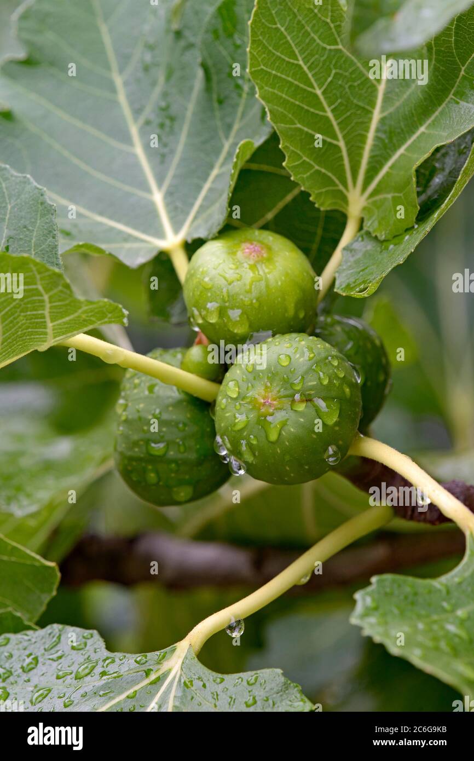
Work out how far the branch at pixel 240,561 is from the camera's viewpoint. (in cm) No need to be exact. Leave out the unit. 42
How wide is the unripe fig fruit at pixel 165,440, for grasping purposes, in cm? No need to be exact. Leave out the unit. 3
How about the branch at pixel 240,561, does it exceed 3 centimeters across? no
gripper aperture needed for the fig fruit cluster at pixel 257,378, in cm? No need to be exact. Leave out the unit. 7
